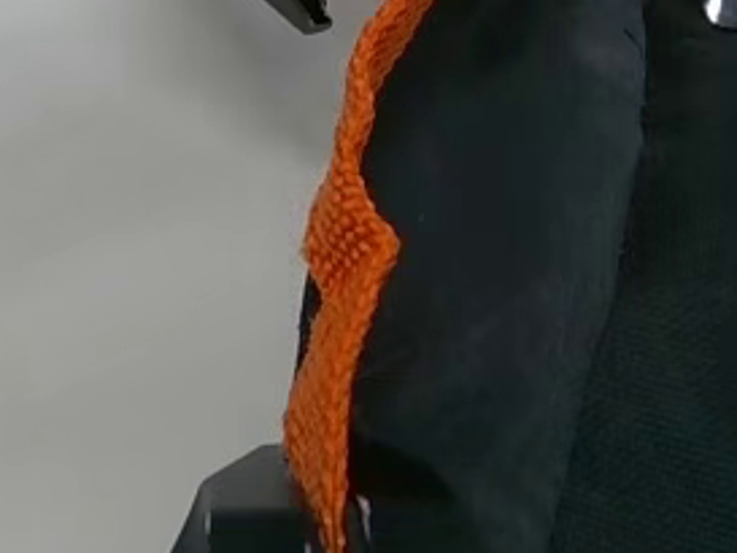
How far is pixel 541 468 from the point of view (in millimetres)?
130

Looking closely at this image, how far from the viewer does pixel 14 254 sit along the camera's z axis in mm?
149

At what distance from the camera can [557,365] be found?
138 mm

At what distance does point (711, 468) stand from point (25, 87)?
117 millimetres

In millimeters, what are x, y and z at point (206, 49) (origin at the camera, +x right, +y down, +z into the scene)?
(-27, -37, 176)

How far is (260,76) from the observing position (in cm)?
17.2

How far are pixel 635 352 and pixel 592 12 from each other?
5.8cm

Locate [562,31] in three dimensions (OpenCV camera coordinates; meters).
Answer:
(0.028, -0.036, 0.167)

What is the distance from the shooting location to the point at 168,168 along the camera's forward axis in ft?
0.524

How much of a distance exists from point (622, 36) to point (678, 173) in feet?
0.084

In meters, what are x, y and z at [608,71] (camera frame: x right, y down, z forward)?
(0.035, -0.030, 0.168)

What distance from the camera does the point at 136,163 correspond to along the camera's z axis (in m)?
0.160

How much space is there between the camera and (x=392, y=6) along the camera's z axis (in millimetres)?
129

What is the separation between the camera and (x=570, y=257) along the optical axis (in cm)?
14.7

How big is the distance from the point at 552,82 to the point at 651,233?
0.026m

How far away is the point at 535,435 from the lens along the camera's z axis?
0.431ft
